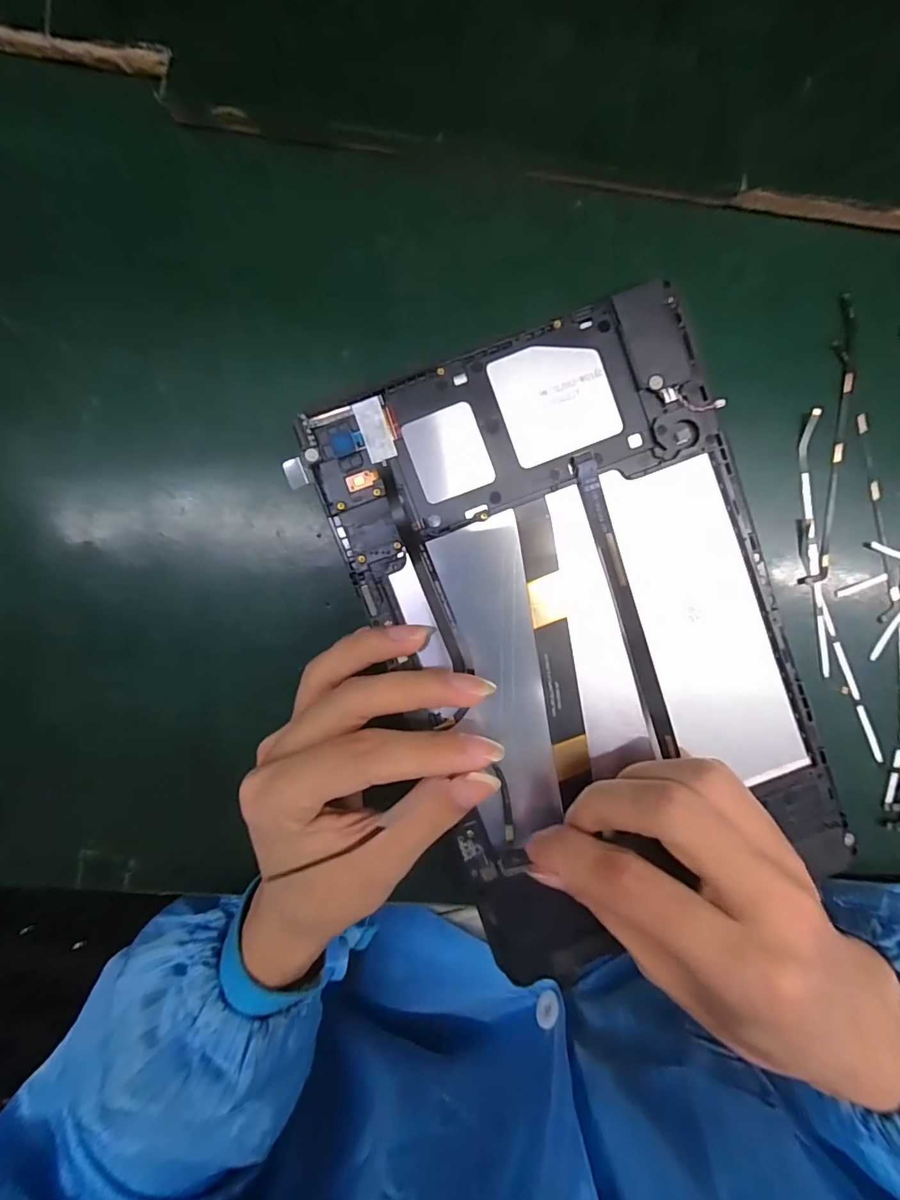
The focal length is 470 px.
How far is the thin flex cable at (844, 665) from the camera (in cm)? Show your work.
Edges: (813, 582), (878, 764)
True span ~ 9.8 cm
Apparent span = sqrt((878 - 813)**2 + (764 - 582)**2) = 193 px
Distance from the camera = focal length * true span / apparent span = 470 * 9.8 / 193 = 23.9 cm
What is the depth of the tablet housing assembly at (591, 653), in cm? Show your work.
Edges: (390, 384), (618, 951)
True span ~ 23.6 cm
Apparent span = sqrt((618 - 390)**2 + (951 - 384)**2) = 611 px
Distance from the camera = focal length * true span / apparent span = 470 * 23.6 / 611 = 18.2 cm
